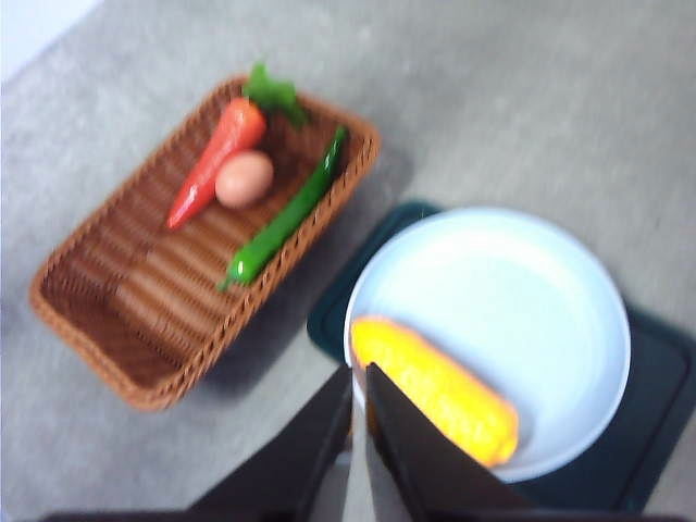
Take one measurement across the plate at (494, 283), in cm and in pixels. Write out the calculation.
Physical size: about 20.1 cm
Opposite edges: (386, 243), (612, 415)
Size in pixels = sqrt((612 - 386)^2 + (415 - 243)^2) = 284 px
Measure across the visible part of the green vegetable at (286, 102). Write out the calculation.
Physical size: about 7.2 cm
Opposite edges: (249, 77), (307, 116)
Size in pixels = sqrt((307 - 249)^2 + (116 - 77)^2) = 70 px
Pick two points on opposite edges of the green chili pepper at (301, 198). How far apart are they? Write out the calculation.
Physical size: about 15.0 cm
Opposite edges: (233, 282), (339, 152)
Size in pixels = sqrt((339 - 233)^2 + (282 - 152)^2) = 168 px
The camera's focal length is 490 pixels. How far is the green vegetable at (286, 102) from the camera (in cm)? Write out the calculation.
Distance = focal length * physical size / size in pixels = 490 * 7.2 / 70 = 50.4 cm
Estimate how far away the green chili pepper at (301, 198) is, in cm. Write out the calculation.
Distance = focal length * physical size / size in pixels = 490 * 15.0 / 168 = 43.8 cm
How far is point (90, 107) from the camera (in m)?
0.633
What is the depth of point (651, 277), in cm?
38.7
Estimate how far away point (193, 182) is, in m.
0.469
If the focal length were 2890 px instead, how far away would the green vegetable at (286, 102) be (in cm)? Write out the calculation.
Distance = focal length * physical size / size in pixels = 2890 * 7.2 / 70 = 297.3 cm
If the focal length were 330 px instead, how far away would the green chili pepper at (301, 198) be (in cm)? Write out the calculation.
Distance = focal length * physical size / size in pixels = 330 * 15.0 / 168 = 29.5 cm
